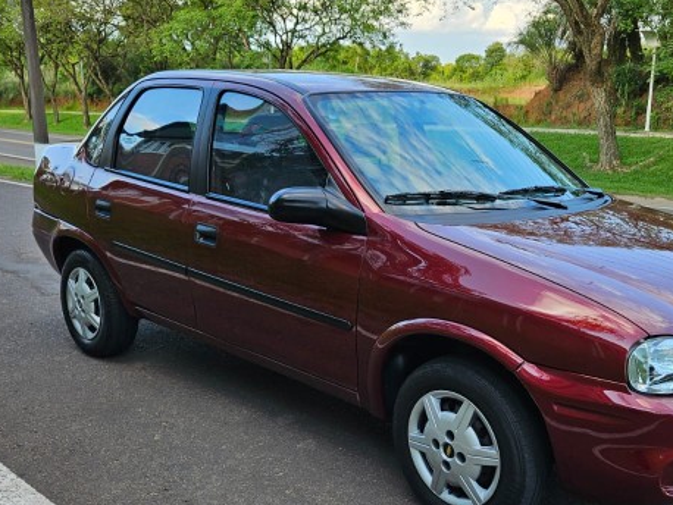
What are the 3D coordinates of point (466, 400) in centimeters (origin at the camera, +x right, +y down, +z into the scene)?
(48, 54, 283)

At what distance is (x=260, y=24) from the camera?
30815mm

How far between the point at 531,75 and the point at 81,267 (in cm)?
3580

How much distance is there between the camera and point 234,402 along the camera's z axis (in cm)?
429

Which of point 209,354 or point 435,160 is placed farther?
point 209,354

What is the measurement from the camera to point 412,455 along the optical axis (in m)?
3.09

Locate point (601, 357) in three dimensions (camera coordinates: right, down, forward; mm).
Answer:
(864, 342, 2472)

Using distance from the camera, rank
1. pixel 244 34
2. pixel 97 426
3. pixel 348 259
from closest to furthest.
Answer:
pixel 348 259 < pixel 97 426 < pixel 244 34

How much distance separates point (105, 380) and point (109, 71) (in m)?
48.9

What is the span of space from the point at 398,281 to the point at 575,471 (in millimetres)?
969

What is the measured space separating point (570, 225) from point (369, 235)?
2.83 ft

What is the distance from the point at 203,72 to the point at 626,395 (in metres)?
2.90

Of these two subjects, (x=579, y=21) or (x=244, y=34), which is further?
(x=244, y=34)

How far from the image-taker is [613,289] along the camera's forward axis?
2607 millimetres

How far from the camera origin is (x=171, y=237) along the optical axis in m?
4.18

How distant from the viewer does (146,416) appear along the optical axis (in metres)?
4.12

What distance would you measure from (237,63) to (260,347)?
31.2 m

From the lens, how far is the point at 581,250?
9.57 ft

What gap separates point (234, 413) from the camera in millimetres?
4146

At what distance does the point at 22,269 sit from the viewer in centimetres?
761

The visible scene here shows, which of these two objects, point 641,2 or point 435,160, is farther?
point 641,2

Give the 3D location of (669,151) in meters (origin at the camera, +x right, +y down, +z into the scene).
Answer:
(10.19, -3.11, 23.26)

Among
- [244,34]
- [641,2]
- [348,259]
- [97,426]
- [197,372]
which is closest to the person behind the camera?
[348,259]
